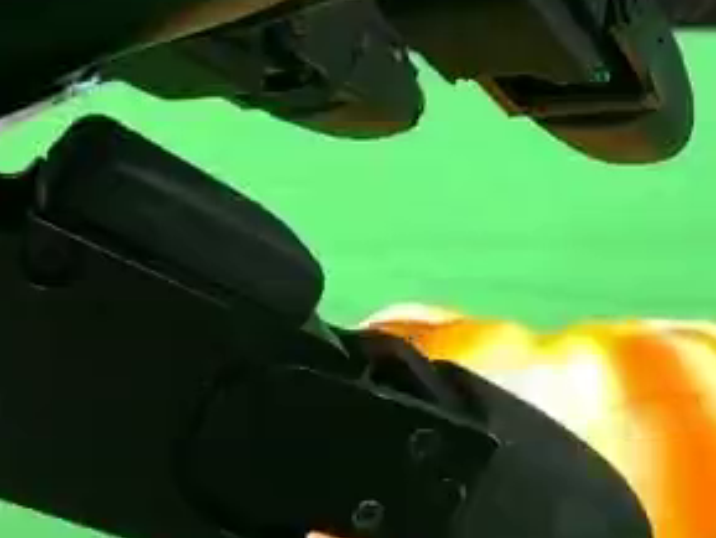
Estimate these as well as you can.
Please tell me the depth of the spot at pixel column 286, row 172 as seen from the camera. ~49.0 centimetres
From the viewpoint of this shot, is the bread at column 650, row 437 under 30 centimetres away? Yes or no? Yes
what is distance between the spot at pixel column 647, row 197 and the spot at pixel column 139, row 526 ~30.6 centimetres
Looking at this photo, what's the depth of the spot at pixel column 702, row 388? ~18.3 centimetres
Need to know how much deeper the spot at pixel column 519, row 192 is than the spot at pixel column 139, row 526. ~30.6 centimetres
